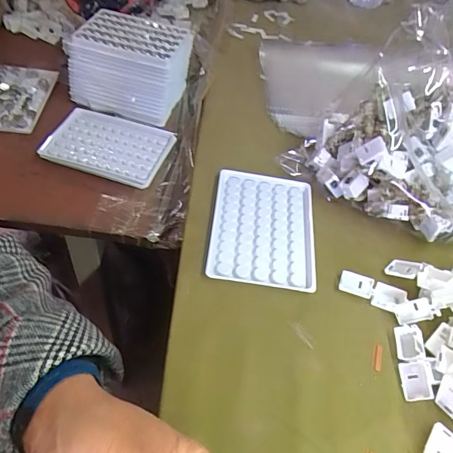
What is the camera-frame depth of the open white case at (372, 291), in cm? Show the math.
Edges: (339, 277), (406, 302)
Real size across the line of sight ≈ 6.1 cm
Apparent size = √((406 - 339)² + (302 - 277)²) = 72 px
Focal length ≈ 410 px
Distance from the camera = focal length · real size / apparent size = 410 · 6.1 / 72 = 34.7 cm
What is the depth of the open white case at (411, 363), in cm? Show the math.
Edges: (407, 325), (419, 401)
Real size across the line of sight ≈ 5.9 cm
Apparent size = √((419 - 407)² + (401 - 325)²) = 77 px
Distance from the camera = focal length · real size / apparent size = 410 · 5.9 / 77 = 31.4 cm
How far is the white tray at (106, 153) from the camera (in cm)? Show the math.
Edges: (54, 130), (163, 163)
Real size across the line of sight ≈ 13.3 cm
Apparent size = √((163 - 54)² + (163 - 130)²) = 114 px
Distance from the camera = focal length · real size / apparent size = 410 · 13.3 / 114 = 47.8 cm
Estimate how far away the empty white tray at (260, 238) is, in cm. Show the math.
Edges: (260, 174), (260, 285)
Real size across the line of sight ≈ 10.4 cm
Apparent size = 285 - 174 = 111 px
Distance from the camera = focal length · real size / apparent size = 410 · 10.4 / 111 = 38.4 cm
